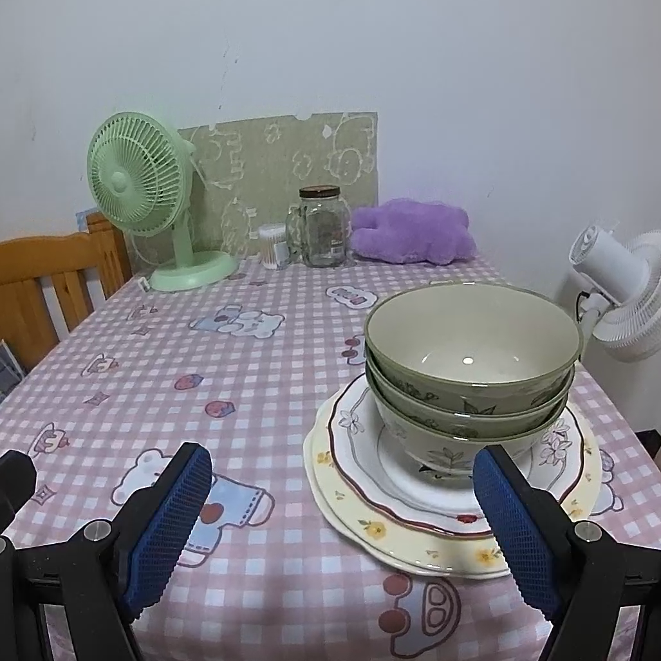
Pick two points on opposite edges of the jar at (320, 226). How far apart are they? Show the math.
Physical size: about 11.0 cm
Endpoints: (288, 226), (349, 226)
Apparent size = 349 - 288 = 61 px
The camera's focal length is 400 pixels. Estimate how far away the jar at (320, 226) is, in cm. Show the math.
Distance = focal length * physical size / apparent size = 400 * 11.0 / 61 = 72.1 cm
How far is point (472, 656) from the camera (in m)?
0.160
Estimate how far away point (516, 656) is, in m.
0.156
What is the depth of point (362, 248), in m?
0.710
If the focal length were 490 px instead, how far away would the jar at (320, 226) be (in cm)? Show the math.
Distance = focal length * physical size / apparent size = 490 * 11.0 / 61 = 88.4 cm
